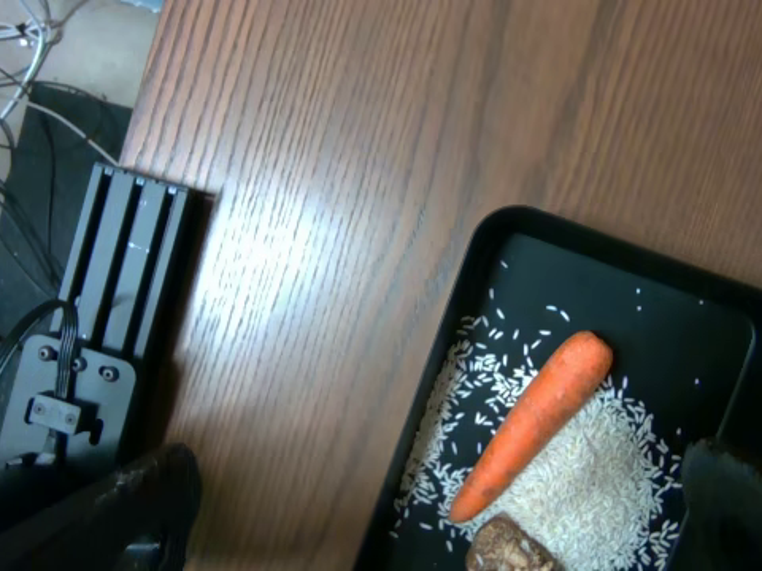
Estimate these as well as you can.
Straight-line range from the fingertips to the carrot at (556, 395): 197 mm.
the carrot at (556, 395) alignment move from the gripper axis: Right by 63 mm / down by 105 mm.
